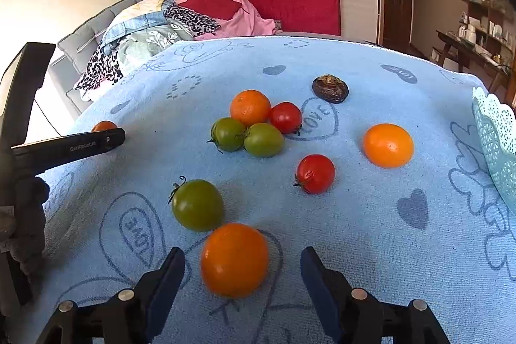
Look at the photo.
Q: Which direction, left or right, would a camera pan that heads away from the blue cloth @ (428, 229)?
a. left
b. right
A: a
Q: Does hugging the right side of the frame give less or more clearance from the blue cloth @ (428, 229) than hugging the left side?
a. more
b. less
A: b
